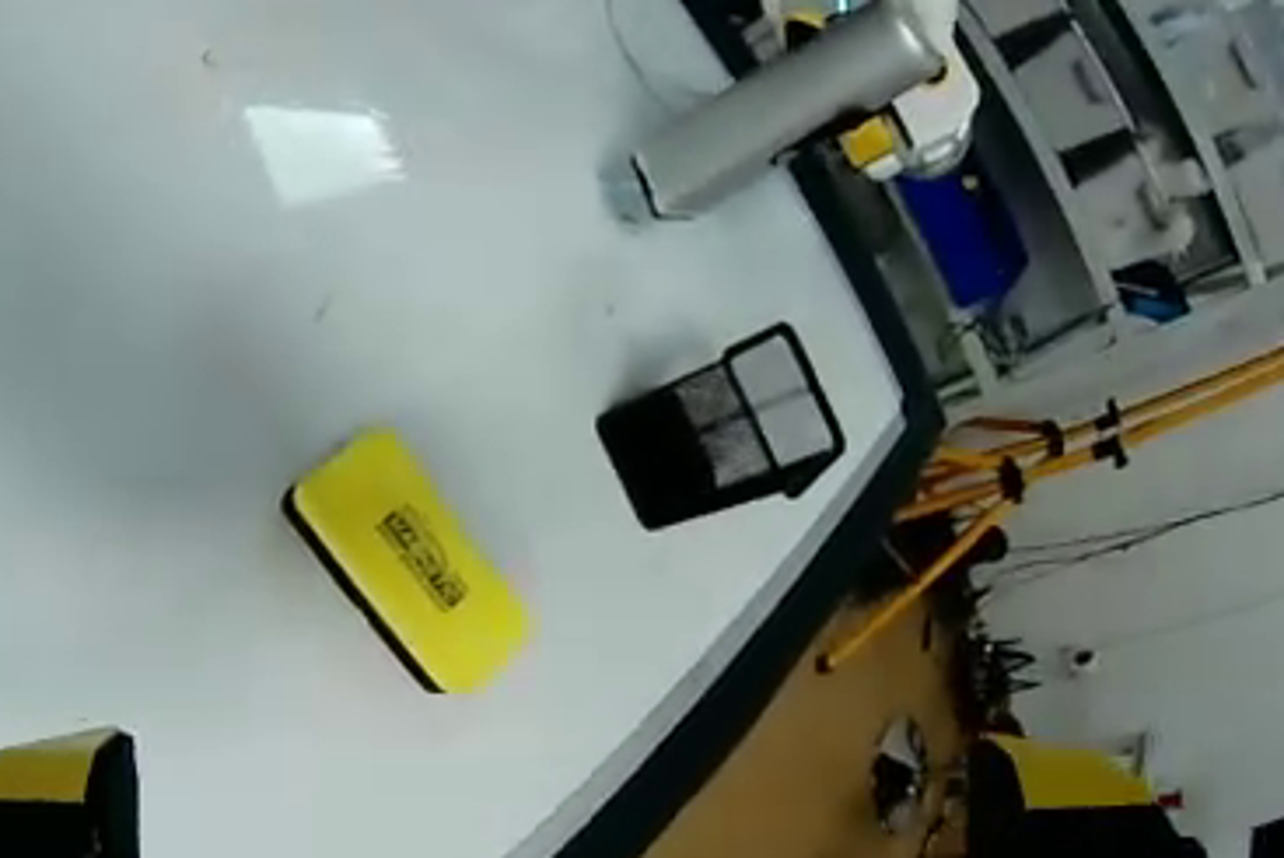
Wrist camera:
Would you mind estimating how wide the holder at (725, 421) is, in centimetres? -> 6.9 cm.
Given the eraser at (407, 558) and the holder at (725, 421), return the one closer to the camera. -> The eraser.
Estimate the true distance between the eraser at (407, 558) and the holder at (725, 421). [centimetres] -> 16.4 cm.
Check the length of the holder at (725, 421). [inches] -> 4.9 in.
